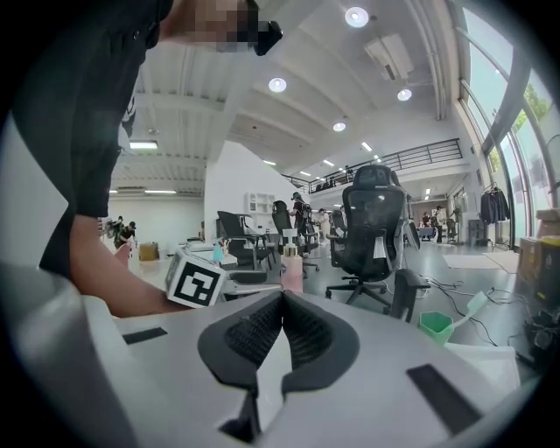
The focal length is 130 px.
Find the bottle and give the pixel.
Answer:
(291, 271)

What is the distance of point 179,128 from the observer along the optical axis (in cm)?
168.7

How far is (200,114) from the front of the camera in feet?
4.644

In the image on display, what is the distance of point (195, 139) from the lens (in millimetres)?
2045
